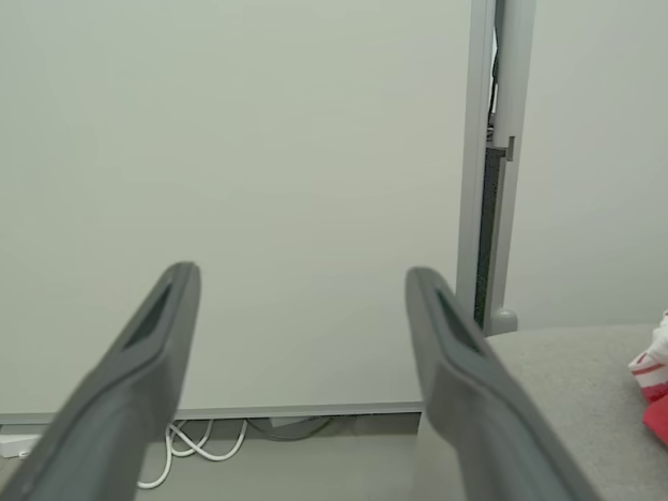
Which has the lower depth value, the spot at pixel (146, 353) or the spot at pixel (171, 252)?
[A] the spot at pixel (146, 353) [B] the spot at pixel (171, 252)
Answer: [A] the spot at pixel (146, 353)
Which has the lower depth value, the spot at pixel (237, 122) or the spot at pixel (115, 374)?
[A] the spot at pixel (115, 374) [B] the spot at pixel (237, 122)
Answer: [A] the spot at pixel (115, 374)
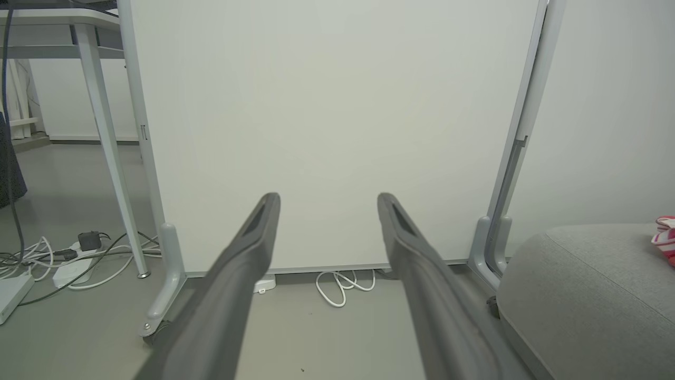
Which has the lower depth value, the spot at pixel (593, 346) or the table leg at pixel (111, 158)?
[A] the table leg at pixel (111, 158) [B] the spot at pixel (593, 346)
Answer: [B] the spot at pixel (593, 346)
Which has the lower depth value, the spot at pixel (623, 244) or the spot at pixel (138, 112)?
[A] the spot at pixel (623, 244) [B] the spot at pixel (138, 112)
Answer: [A] the spot at pixel (623, 244)
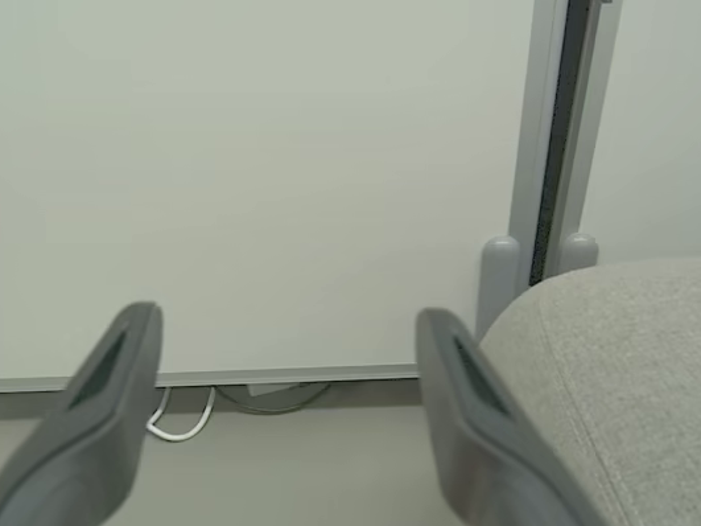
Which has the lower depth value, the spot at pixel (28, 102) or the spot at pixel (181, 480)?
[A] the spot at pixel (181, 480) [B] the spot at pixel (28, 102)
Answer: [B] the spot at pixel (28, 102)
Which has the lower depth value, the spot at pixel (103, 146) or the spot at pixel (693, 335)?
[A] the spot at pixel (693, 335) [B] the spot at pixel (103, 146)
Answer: [A] the spot at pixel (693, 335)
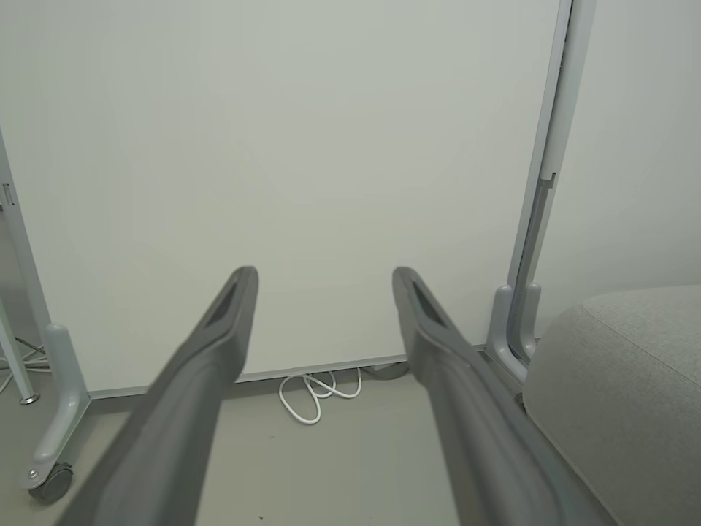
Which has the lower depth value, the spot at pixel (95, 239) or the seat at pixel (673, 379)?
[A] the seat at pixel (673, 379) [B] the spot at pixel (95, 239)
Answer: [A] the seat at pixel (673, 379)
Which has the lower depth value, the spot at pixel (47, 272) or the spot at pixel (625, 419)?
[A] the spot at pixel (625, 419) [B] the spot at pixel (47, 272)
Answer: [A] the spot at pixel (625, 419)
